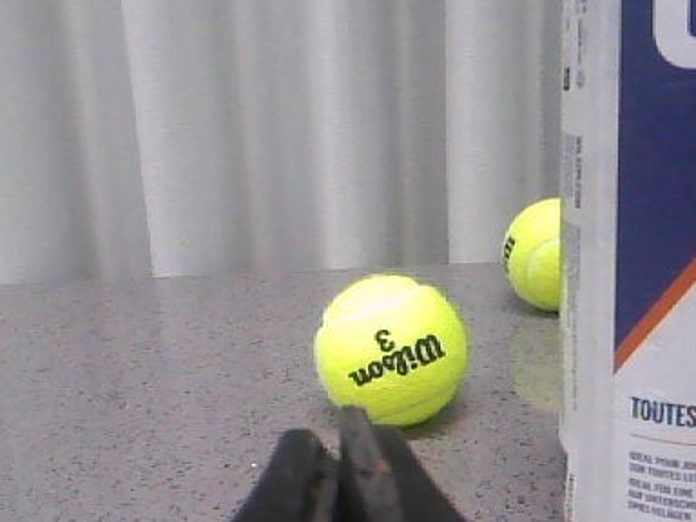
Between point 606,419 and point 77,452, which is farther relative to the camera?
point 77,452

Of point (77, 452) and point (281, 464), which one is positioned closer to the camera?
point (281, 464)

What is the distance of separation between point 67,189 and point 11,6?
0.140m

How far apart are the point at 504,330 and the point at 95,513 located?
0.266 m

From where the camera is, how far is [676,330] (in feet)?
0.763

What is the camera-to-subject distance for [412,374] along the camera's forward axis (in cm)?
37.4

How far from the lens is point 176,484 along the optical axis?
36.4 cm

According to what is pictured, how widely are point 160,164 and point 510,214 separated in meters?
0.267

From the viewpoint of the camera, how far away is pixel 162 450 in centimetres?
39.6

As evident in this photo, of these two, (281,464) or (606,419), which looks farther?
(606,419)

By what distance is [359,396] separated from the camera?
378 mm

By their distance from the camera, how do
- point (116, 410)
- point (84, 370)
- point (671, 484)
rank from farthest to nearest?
1. point (84, 370)
2. point (116, 410)
3. point (671, 484)

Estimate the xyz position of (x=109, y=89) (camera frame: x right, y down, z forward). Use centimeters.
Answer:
(-18.0, -12.9, 67.5)

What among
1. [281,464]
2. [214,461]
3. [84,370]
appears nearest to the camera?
[281,464]

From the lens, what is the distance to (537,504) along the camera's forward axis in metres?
0.331

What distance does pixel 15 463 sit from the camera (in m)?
0.394

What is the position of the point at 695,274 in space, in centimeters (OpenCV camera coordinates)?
(8.8, 0.4, 22.7)

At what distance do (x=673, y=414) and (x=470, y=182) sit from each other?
17.27 inches

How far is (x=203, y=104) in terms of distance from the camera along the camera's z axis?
0.674 meters

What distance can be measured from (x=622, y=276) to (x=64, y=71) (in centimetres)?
55.1

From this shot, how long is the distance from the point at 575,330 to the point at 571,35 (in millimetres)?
82

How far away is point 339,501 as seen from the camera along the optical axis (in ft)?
0.371

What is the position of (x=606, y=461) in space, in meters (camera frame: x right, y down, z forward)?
(0.073, 0.057, 0.253)
